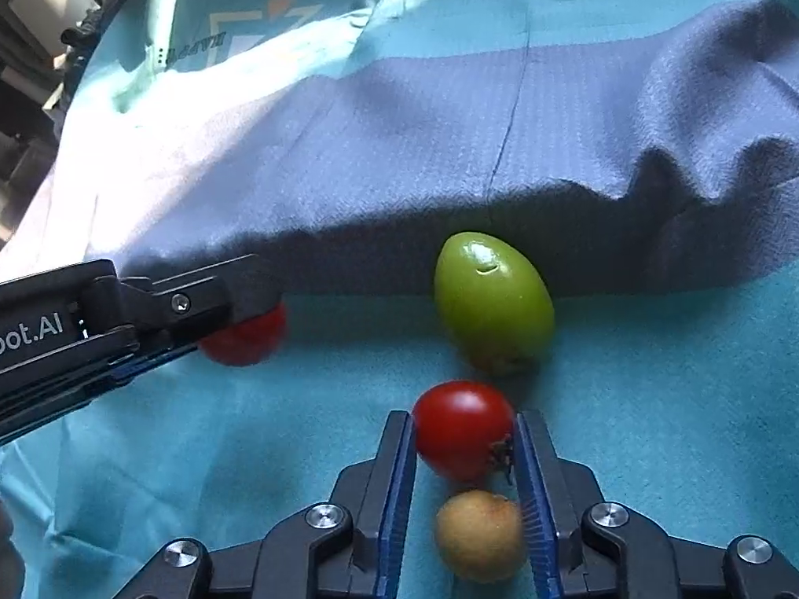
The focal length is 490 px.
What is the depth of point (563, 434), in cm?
13.6
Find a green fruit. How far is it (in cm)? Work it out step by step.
Position in the image: (495, 305)
Edge pixels: (458, 233), (525, 367)
Size in the image = √((525 - 458)² + (367 - 233)²) = 150 px
Physical size ≈ 4.4 cm
Distance from the camera = focal length · physical size / size in the image = 490 · 4.4 / 150 = 14.4 cm
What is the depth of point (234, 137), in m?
0.269
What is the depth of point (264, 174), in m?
0.217
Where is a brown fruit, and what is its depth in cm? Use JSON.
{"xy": [477, 525], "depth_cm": 10.7}
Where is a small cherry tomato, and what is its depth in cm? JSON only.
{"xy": [459, 419], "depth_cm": 11.9}
